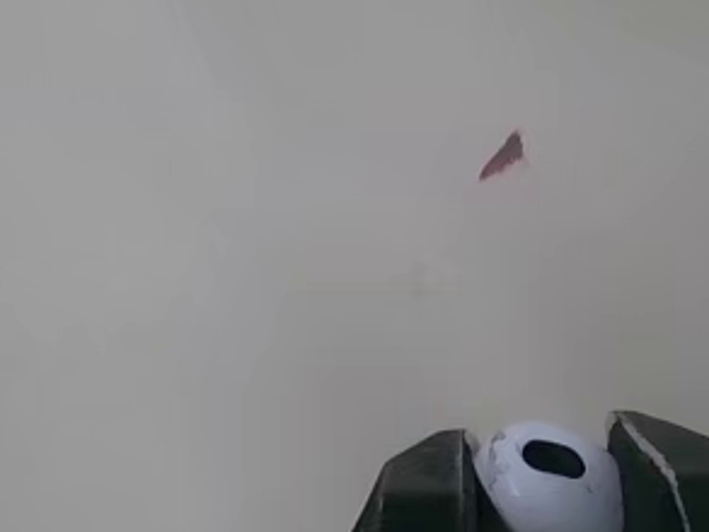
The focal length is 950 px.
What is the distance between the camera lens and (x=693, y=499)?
0.07 m

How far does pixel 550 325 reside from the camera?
0.10 meters

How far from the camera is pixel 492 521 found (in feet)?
0.31

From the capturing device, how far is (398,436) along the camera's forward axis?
0.335 ft

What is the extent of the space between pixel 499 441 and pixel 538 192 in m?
0.03

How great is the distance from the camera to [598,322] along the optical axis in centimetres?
10.5

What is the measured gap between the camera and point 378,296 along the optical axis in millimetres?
108

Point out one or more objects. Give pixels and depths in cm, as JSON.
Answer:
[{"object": "loose earbud", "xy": [552, 489], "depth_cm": 8.9}]

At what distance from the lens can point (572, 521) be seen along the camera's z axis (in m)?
0.09

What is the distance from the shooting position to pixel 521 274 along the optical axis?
10.8 centimetres

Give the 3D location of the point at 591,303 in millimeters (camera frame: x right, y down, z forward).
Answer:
(27, 4, 106)

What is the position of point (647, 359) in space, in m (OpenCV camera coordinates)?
(0.033, 0.010, 0.103)
